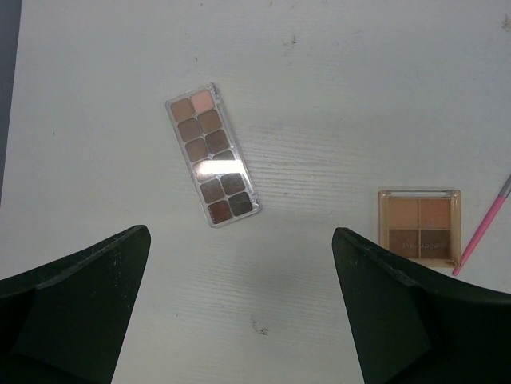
From the camera's view, can you rule out the long eyeshadow palette at pixel <213, 159> being to the right of the square tan palette at pixel <419, 220>? Yes
Suppose the frame gets spun around a half turn. Would the long eyeshadow palette at pixel <213, 159> then be to the left or right of the square tan palette at pixel <419, 220>? Right
Measuring in pixels up from the bottom edge of the photo, is the long eyeshadow palette at pixel <213, 159> at a lesser height than the square tan palette at pixel <419, 220>? No
